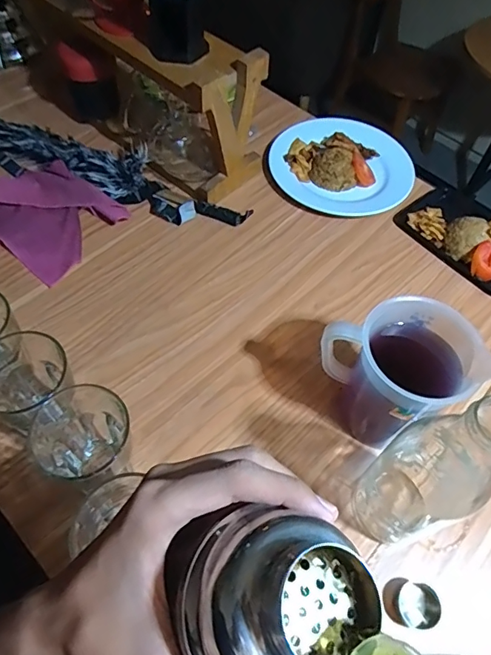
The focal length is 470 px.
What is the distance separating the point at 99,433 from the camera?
0.544 metres

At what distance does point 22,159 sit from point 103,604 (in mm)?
778

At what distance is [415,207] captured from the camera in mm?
799

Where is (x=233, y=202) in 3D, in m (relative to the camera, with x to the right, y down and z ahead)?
(-0.021, -0.213, 0.791)

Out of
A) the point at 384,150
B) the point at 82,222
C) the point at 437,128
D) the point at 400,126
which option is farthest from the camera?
the point at 437,128

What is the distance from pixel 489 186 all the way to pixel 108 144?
2.180m

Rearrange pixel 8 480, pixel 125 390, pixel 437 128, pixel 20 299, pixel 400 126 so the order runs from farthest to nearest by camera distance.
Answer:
pixel 437 128 > pixel 400 126 > pixel 20 299 > pixel 125 390 > pixel 8 480

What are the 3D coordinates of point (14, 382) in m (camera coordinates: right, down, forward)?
(-0.254, 0.060, 0.527)

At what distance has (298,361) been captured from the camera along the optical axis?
0.628 m

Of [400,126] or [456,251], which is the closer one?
[456,251]

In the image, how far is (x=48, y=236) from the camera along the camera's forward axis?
717 mm

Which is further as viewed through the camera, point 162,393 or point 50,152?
point 50,152

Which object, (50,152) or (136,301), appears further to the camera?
(50,152)

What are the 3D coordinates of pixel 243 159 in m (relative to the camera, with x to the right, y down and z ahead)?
(-0.002, -0.285, 0.783)

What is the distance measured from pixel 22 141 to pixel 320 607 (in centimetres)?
83.5

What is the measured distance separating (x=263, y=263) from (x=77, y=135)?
17.66 inches

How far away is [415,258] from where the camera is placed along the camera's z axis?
739mm

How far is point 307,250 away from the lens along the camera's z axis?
73.5 centimetres

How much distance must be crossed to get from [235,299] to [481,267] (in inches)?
14.87

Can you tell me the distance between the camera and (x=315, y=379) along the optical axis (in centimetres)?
61.1

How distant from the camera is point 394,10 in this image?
2223 mm

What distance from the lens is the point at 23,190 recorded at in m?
0.746

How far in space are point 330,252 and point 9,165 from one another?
572 mm
